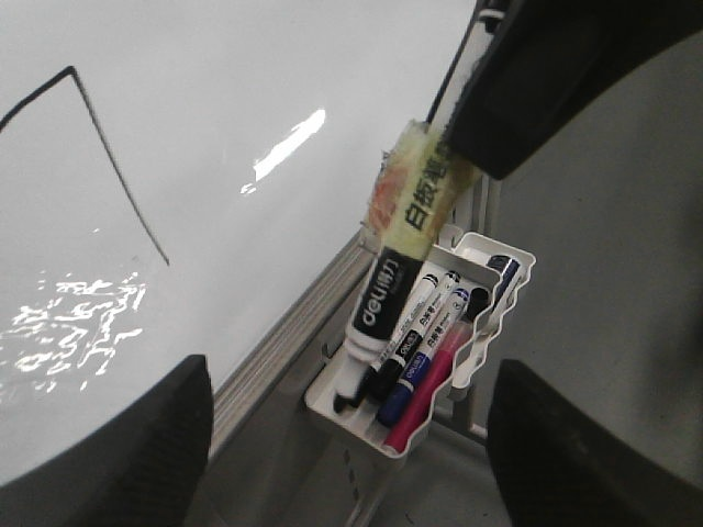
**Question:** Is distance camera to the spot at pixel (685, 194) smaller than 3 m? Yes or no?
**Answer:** Yes.

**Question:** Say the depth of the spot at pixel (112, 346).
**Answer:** Roughly 0.22 m.

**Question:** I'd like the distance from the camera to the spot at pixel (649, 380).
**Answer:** Roughly 1.24 m.

